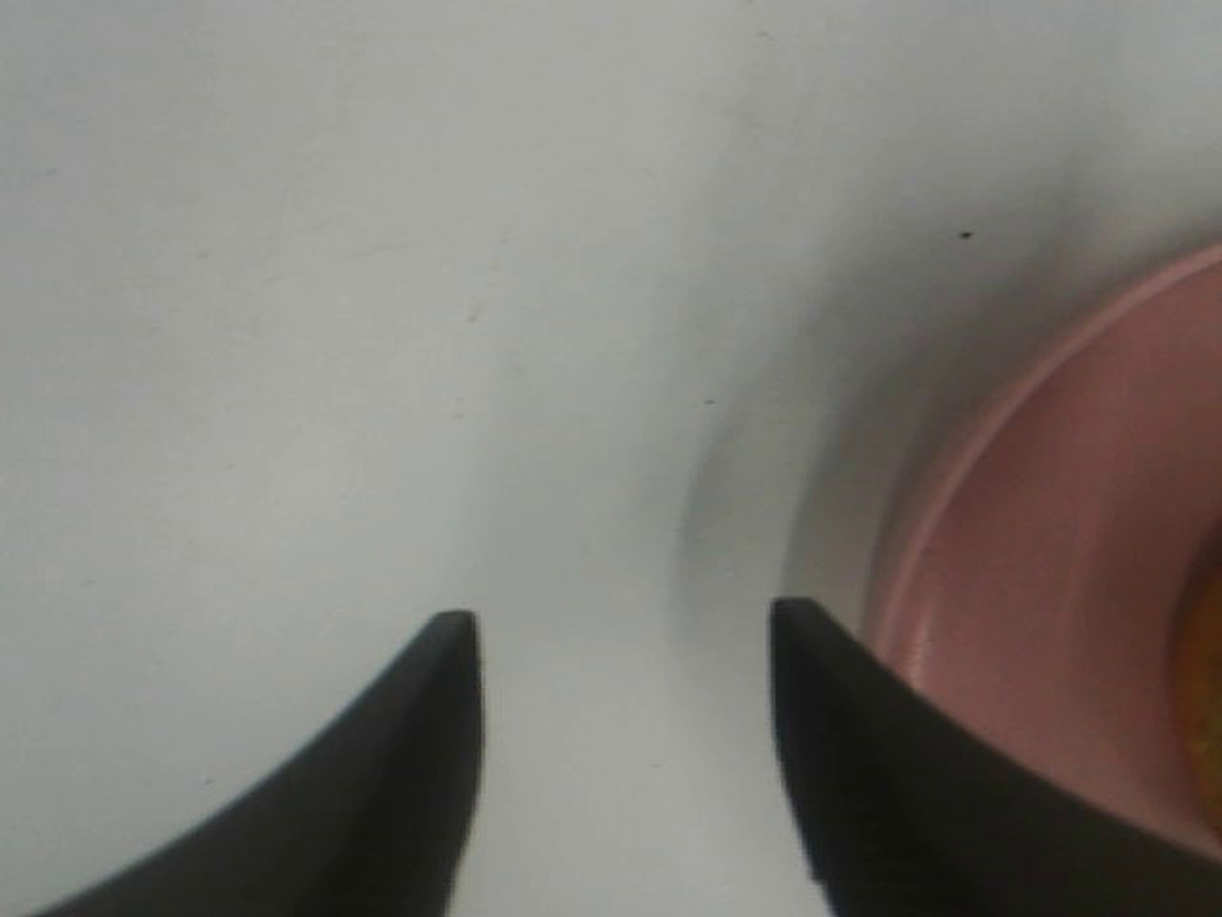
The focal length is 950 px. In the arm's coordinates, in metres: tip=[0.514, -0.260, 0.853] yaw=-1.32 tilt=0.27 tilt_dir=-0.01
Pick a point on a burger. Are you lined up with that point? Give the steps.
Burger: pixel (1211, 669)
Spot straight below the gripper: (576, 531)
Error right in the picture: about 0.136 m
Error up in the picture: about -0.030 m
Picture right, in the arm's axes = (cos(yaw), sin(yaw)) = (cos(-1.32), sin(-1.32)) = (0.248, -0.969)
Picture up, in the arm's axes = (-sin(yaw), cos(yaw)) = (0.969, 0.248)
Move = error right * picture right + error up * picture up = 0.136 * (0.248, -0.969) + (-0.030) * (0.969, 0.248) = (0.005, -0.139) m
Target = tip + move = (0.514, -0.260) + (0.005, -0.139) = (0.519, -0.399) m
Length of the move = sqrt(0.005^2 + (-0.139)^2) = 0.139 m
Lined up (within 0.02 m)? 0.139 >= 0.02, so no
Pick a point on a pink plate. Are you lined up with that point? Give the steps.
Pink plate: pixel (1032, 574)
Spot straight below the gripper: (576, 531)
Error right in the picture: about 0.098 m
Error up in the picture: about -0.010 m
Picture right, in the arm's axes = (cos(yaw), sin(yaw)) = (cos(-1.32), sin(-1.32)) = (0.248, -0.969)
Picture up, in the arm's axes = (-sin(yaw), cos(yaw)) = (0.969, 0.248)
Move = error right * picture right + error up * picture up = 0.098 * (0.248, -0.969) + (-0.010) * (0.969, 0.248) = (0.015, -0.097) m
Target = tip + move = (0.514, -0.260) + (0.015, -0.097) = (0.529, -0.357) m
Length of the move = sqrt(0.015^2 + (-0.097)^2) = 0.098 m
Lined up (within 0.02 m)? 0.098 >= 0.02, so no
